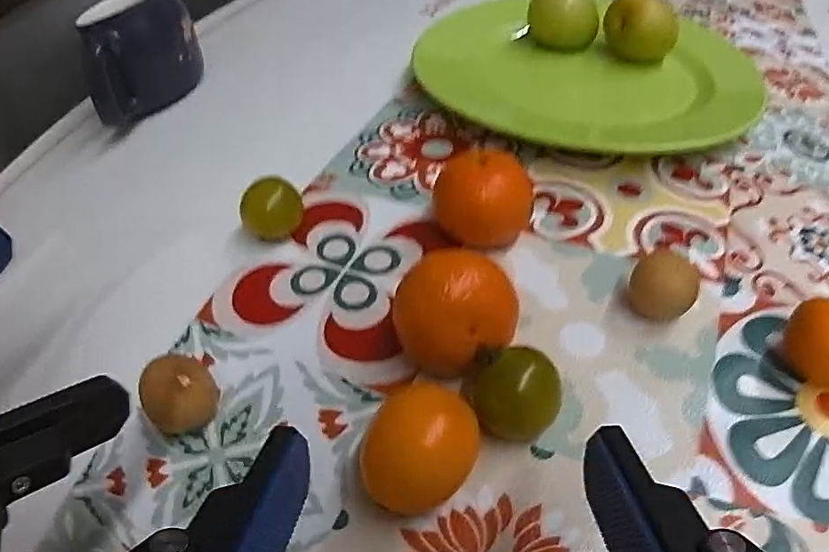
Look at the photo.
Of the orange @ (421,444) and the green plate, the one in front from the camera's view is the orange.
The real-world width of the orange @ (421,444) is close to 3.0 cm.
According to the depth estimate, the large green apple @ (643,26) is 29.2 cm from the camera.
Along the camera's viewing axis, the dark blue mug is 30.0 cm out.
